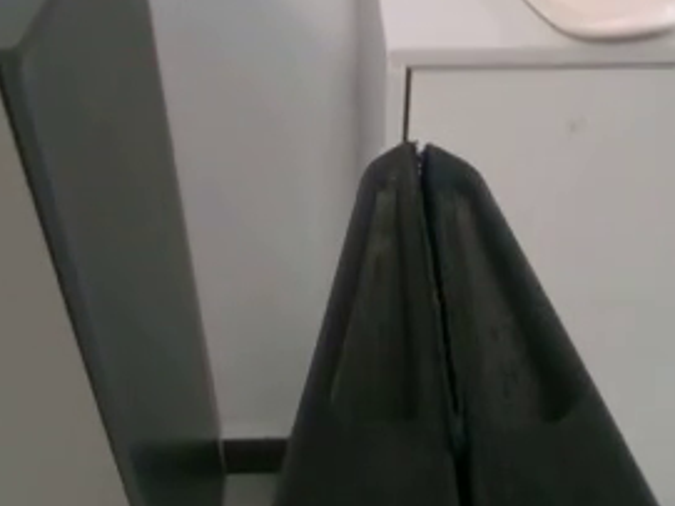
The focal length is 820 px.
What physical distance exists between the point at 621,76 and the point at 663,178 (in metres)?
0.068

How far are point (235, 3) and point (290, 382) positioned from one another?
452 millimetres

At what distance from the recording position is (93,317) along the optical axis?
46.7 cm

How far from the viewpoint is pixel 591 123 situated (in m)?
0.374

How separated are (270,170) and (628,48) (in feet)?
1.316

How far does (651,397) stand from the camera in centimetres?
52.6

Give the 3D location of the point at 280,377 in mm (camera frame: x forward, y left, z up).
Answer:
(902, 62, -136)

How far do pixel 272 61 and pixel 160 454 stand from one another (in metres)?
0.320

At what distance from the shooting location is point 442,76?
0.356 m

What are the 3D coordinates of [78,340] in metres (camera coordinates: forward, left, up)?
(0.474, 0.149, -0.050)

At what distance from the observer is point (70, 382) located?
1.624 ft

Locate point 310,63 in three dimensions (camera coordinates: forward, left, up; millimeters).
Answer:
(635, 21, 149)

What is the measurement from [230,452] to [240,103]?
46.3 centimetres

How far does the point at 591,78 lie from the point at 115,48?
11.61 inches

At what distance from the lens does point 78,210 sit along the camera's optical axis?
0.437 metres

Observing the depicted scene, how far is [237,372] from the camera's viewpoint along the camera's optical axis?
0.892 metres

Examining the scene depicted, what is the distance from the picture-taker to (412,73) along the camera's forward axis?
0.356 metres

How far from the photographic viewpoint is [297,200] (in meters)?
0.728
